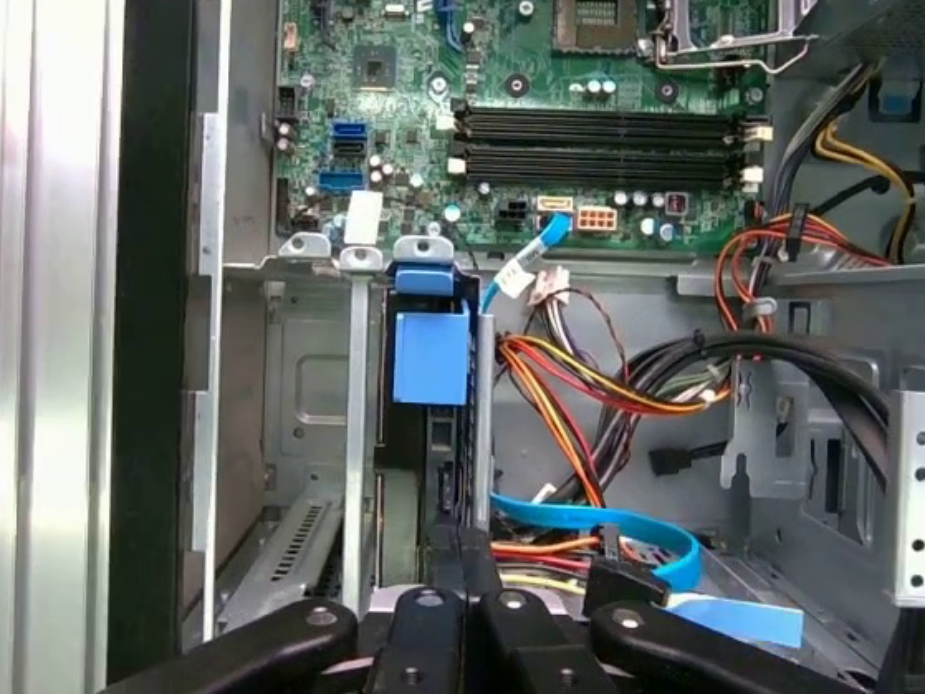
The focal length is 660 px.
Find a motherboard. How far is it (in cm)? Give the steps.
Location: (474, 73)
Endpoints: (278, 68), (767, 77)
Size in pixels = √((767 - 278)² + (77 - 68)²) = 489 px
Actual size ≈ 24.2 cm
Depth = focal length × actual size / size in pixels = 660 × 24.2 / 489 = 32.7 cm
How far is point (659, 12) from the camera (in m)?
0.320
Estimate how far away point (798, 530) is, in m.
0.285
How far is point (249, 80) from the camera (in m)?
0.284
